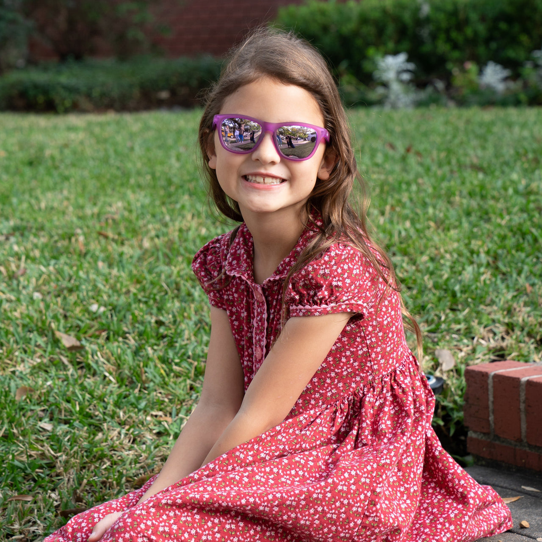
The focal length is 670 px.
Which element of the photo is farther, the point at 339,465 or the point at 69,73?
the point at 69,73

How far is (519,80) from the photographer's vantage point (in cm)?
918

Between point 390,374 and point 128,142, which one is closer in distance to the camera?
point 390,374

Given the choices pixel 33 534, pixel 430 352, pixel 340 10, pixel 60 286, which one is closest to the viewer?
pixel 33 534

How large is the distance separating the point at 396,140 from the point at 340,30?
5.36 m

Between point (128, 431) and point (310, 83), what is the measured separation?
4.64 ft

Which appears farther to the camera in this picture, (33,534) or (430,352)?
(430,352)

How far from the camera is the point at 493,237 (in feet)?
11.9

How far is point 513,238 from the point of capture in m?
3.58

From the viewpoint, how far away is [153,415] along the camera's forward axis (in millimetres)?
2525

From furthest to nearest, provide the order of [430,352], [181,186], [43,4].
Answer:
[43,4] → [181,186] → [430,352]

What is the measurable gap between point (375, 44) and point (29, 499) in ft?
31.6

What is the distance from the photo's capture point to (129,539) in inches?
56.6

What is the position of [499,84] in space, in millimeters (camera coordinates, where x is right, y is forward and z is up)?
(3126, 9125, 2552)

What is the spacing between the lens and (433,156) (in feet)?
17.4

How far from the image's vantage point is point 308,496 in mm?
1555

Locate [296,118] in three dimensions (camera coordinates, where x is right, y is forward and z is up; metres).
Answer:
(0.07, 1.71, 0.39)

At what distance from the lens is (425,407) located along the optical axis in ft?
6.12

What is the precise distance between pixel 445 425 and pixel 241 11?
13.0m

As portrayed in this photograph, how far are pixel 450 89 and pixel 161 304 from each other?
801 cm

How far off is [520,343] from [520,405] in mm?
643

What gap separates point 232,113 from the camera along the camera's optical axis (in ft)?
5.72

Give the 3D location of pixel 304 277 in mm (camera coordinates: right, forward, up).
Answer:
(84, 1695, -17)
